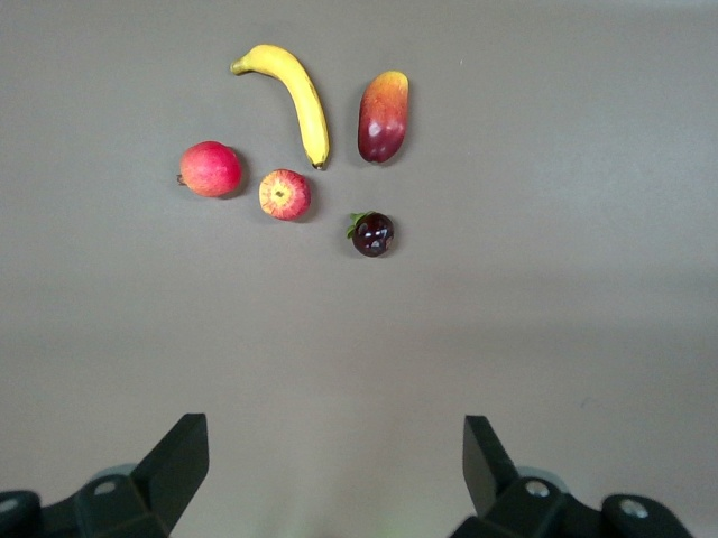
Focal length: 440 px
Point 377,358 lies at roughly 66 centimeters from the camera.
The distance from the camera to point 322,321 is 66 centimeters.
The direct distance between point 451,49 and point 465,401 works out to 51 centimeters.
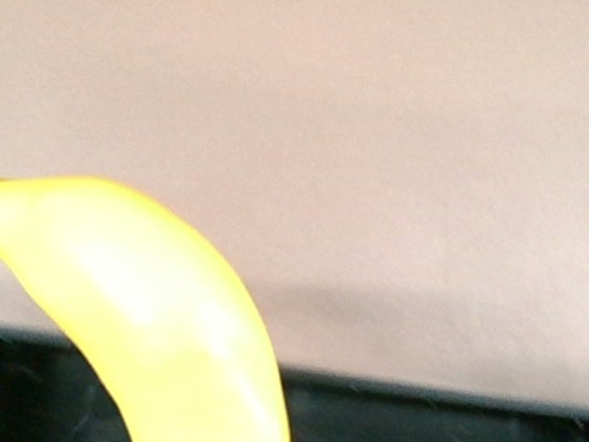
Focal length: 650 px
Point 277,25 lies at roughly 35 centimeters from the camera.
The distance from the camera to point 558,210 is 35 centimeters.
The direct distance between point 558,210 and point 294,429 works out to 18 centimeters.
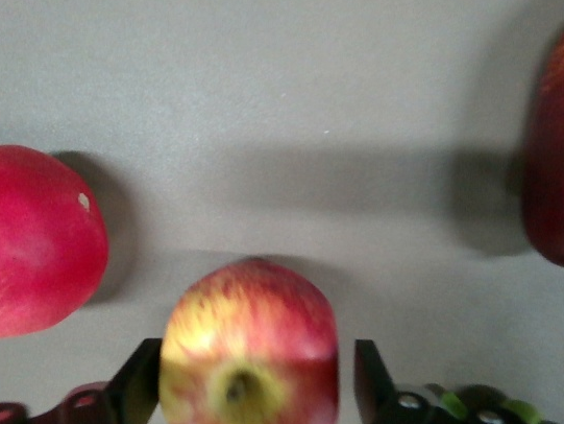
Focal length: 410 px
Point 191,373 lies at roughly 13 centimeters from the camera.
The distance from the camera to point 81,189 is 16 centimeters.
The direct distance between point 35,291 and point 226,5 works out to 14 centimeters.
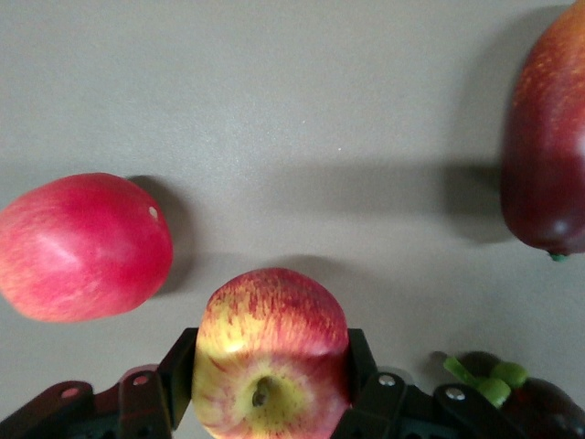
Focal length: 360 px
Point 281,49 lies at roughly 19 centimeters from the camera.
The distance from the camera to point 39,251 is 15 centimeters.
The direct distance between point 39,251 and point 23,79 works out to 12 centimeters.
